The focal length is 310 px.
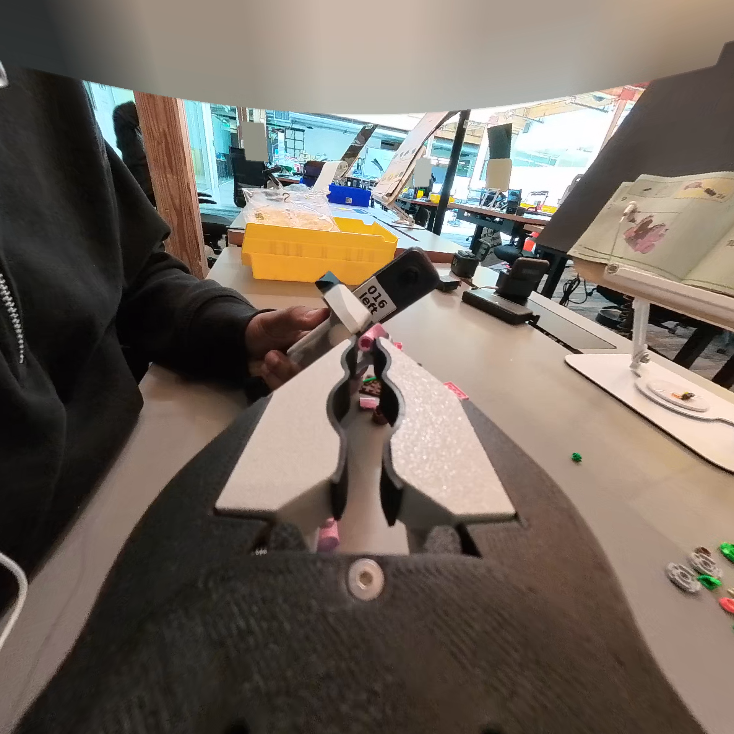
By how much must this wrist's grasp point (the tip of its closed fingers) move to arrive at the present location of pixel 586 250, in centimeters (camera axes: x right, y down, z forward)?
(28.7, -13.7, 24.9)

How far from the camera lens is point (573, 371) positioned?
43.6 centimetres

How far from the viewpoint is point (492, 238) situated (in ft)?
11.365

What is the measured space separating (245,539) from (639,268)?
0.453 meters

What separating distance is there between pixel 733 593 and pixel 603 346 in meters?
0.417

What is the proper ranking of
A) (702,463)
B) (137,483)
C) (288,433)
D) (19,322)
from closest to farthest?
(288,433) < (19,322) < (137,483) < (702,463)

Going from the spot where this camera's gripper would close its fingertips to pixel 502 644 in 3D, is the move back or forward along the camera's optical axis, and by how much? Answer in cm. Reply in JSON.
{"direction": "back", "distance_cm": 10.9}

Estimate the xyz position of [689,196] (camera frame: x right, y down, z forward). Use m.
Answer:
(0.338, -0.179, 0.323)

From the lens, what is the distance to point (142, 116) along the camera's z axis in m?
1.452

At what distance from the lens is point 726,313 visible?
28.5 cm

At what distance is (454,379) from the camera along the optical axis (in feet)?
1.237

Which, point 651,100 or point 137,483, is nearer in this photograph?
point 137,483

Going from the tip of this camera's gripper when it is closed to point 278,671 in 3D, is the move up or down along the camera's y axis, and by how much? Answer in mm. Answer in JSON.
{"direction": "down", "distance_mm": 55}

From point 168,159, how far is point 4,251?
1.908 metres

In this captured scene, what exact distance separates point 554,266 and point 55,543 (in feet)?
9.331

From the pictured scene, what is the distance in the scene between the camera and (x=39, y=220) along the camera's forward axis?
0.180 metres

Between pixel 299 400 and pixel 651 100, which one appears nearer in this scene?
pixel 299 400

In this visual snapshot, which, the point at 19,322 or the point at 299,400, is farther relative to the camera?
the point at 19,322

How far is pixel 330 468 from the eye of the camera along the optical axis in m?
0.073

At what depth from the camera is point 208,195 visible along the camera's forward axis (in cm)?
223.9

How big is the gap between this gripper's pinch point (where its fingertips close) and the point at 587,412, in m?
0.329

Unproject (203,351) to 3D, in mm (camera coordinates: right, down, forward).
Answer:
(-162, -16, 304)

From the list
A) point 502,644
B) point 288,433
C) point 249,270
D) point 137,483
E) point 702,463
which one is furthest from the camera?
point 249,270

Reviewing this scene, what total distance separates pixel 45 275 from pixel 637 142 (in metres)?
0.614

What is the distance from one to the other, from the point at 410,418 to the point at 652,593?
23.1cm

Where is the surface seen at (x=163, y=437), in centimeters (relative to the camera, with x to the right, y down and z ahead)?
(-16.2, 5.6, 24.5)

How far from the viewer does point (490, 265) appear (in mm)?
3612
